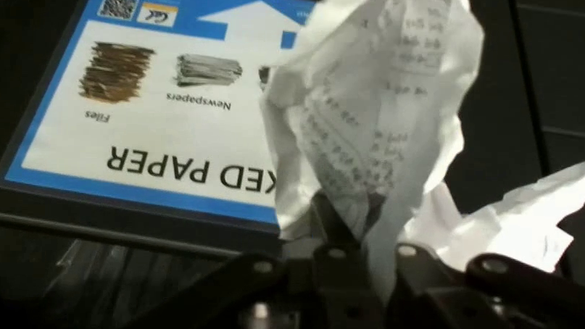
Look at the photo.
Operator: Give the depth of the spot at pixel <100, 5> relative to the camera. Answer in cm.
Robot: 42.4
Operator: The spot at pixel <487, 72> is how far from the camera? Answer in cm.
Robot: 43.9
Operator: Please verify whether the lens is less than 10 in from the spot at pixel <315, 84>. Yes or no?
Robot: yes
